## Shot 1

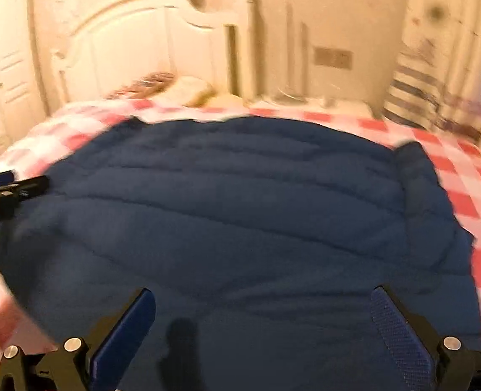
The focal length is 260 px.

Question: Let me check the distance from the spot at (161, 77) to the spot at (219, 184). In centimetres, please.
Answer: ~108.8 centimeters

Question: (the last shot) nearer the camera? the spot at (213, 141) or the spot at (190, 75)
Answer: the spot at (213, 141)

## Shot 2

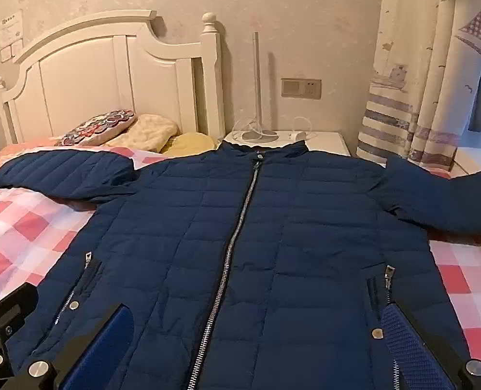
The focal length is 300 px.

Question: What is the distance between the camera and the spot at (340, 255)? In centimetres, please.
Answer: ~33.9 centimeters

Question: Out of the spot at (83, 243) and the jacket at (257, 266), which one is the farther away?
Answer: the spot at (83, 243)

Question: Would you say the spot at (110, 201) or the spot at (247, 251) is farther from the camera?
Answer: the spot at (110, 201)

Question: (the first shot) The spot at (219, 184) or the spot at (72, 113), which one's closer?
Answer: the spot at (219, 184)

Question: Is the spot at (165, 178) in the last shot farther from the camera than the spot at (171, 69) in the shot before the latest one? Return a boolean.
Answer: false

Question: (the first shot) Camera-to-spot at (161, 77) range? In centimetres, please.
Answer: ~107.9 centimeters

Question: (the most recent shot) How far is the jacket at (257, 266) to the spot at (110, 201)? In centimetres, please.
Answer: ~31.6 centimeters

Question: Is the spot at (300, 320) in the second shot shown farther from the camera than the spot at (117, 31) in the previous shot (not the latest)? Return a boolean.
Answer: false

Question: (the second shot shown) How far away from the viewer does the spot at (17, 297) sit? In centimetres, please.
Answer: ~12.5 centimeters

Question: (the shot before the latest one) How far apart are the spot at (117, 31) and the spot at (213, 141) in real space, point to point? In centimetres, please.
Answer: ~145.0 centimeters

